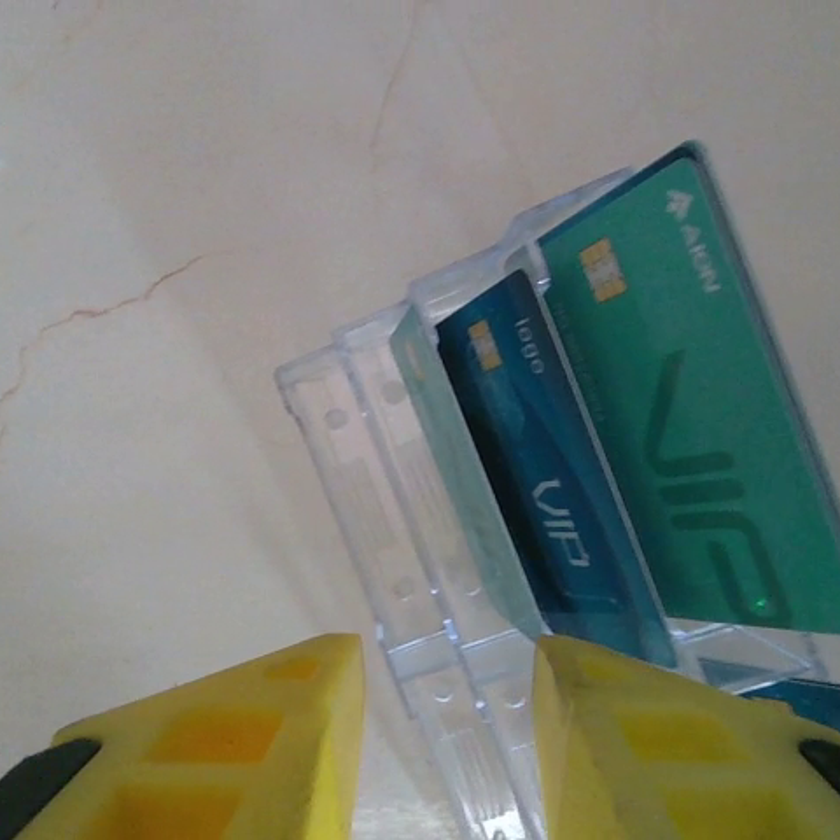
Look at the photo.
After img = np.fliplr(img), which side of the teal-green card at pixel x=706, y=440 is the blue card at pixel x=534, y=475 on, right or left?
Right.

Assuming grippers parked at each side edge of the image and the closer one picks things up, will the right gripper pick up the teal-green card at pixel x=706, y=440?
Yes.

